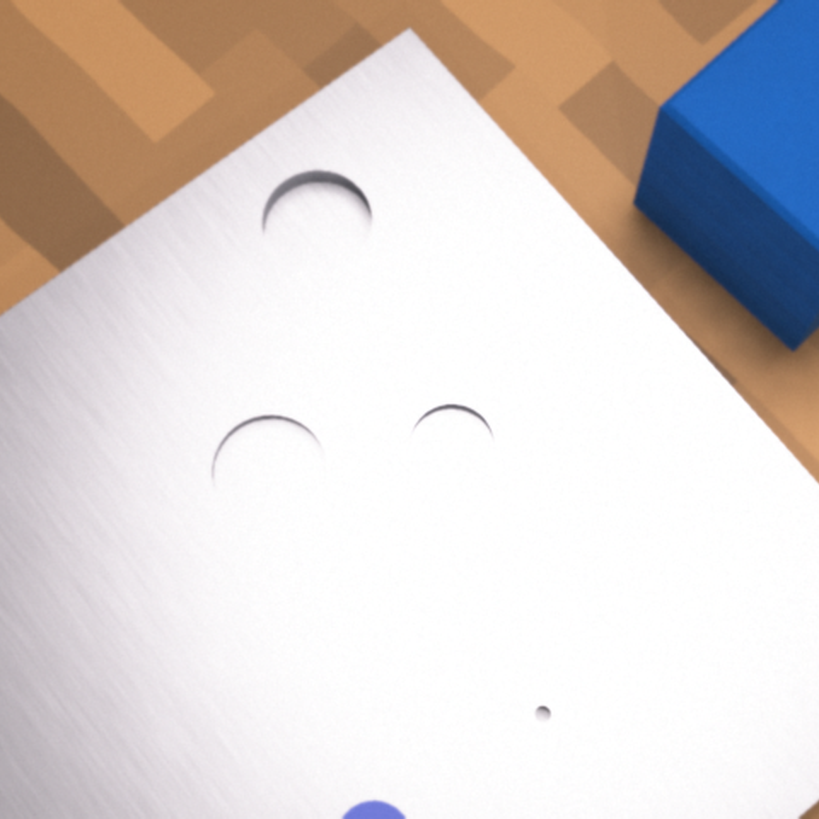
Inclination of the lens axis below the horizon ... 73°
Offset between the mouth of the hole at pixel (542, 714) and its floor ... 6 millimeters
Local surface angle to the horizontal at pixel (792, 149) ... 0°
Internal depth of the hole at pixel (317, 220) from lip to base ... 7 millimeters
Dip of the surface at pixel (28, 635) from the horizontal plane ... 0°
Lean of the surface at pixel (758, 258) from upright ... 0°
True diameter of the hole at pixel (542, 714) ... 4 millimeters
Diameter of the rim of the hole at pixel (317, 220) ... 27 millimeters
